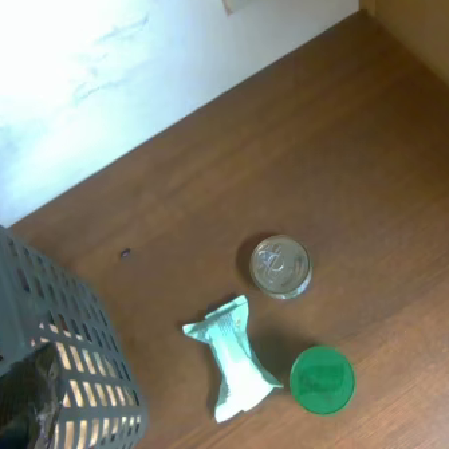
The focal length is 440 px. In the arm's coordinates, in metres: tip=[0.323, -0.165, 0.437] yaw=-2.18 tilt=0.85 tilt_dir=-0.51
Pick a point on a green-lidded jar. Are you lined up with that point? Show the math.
Green-lidded jar: at (323, 373)
Where the gripper would land if lowered vertically: (330, 390)
Gap right in the picture: about -0.006 m
Gap up in the picture: about 0.015 m
Picture right, in the arm's axes = (cos(yaw), sin(yaw)) = (cos(-2.18), sin(-2.18)) = (-0.572, -0.820)
Picture up, in the arm's axes = (-sin(yaw), cos(yaw)) = (0.820, -0.572)
Move = gap right * picture right + gap up * picture up = -0.006 * (-0.572, -0.820) + 0.015 * (0.820, -0.572) = (0.016, -0.004) m
New position = tip + move = (0.323, -0.165) + (0.016, -0.004) = (0.339, -0.169) m
Length of the move = sqrt(0.016^2 + (-0.004)^2) = 0.016 m
Lined up (within 0.02 m)? 0.016 < 0.02, so yes
